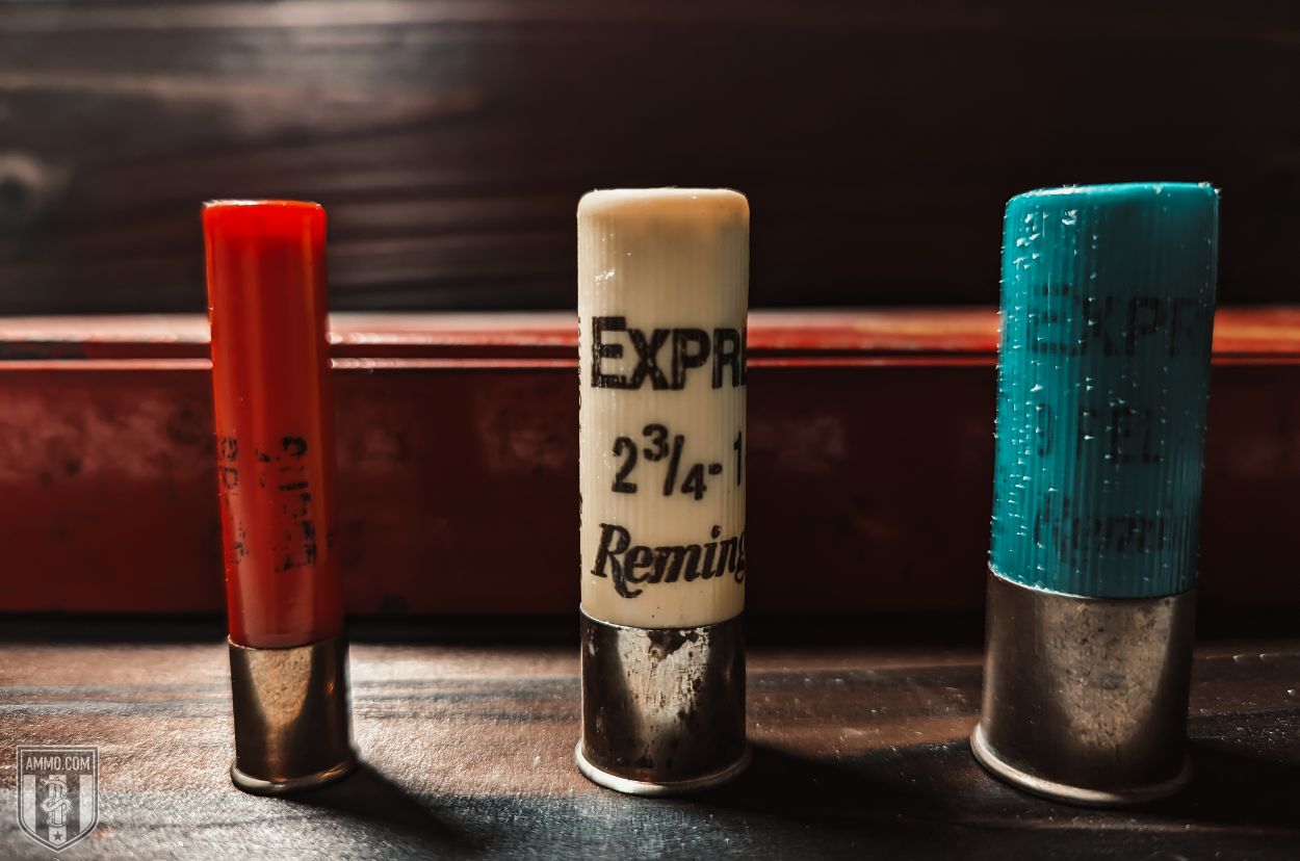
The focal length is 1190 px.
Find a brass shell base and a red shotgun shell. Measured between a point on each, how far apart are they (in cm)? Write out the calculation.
Brass shell base: pixel (1086, 694), depth: about 11.6 cm
Red shotgun shell: pixel (274, 419), depth: about 11.4 cm
Offset in the image plane: about 8.3 cm
Depth offset = 11.6 - 11.4 = 0.2 cm
Straight-line distance = sqrt(offset in the image plane^2 + depth offset^2) = sqrt(8.3^2 + 0.2^2) = 8.3 cm
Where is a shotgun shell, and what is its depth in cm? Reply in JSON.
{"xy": [1096, 491], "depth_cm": 11.4}
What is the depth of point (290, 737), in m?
0.117
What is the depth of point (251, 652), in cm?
11.7
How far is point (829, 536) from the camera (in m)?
0.152
